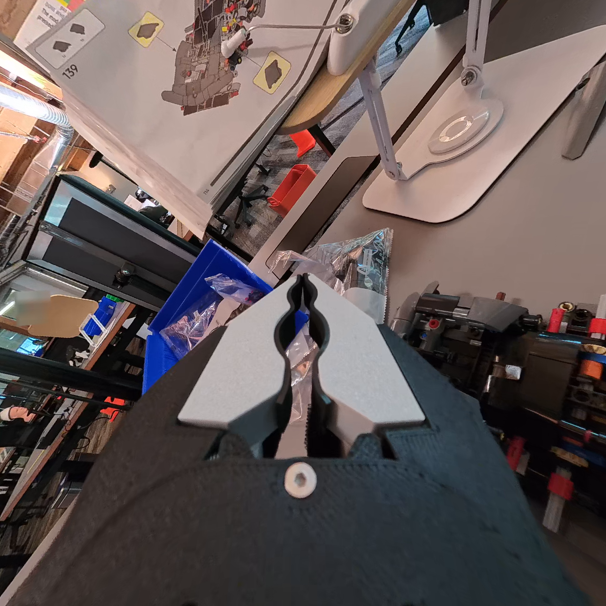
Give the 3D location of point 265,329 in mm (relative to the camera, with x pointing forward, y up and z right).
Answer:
(93, -10, -14)

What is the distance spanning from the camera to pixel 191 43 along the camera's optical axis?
0.669 feet

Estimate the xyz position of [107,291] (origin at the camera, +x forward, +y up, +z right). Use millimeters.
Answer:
(620, 28, -477)

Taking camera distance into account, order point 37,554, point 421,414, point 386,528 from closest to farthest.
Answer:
point 386,528
point 421,414
point 37,554

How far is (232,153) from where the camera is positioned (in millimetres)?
193

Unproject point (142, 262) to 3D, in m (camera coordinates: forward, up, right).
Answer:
(0.562, 0.090, -0.354)

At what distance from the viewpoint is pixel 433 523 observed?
0.04 m

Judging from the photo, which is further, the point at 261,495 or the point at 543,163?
the point at 543,163

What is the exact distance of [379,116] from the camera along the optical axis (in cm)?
24.9

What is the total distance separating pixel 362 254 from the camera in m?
0.29

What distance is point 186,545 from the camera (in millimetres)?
41

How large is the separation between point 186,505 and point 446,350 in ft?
0.53

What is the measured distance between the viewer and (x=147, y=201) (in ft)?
12.23

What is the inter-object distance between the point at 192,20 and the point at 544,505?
39.5 cm

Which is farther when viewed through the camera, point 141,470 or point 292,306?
point 292,306

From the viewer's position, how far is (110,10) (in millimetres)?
209

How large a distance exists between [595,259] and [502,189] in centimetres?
10.2

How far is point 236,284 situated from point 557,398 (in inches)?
12.09

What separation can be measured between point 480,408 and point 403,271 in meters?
0.16

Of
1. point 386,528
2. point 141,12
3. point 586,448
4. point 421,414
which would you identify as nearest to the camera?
point 386,528

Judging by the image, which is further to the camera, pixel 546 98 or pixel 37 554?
pixel 37 554

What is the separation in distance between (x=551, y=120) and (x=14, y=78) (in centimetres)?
598.5

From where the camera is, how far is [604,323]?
5.10 inches
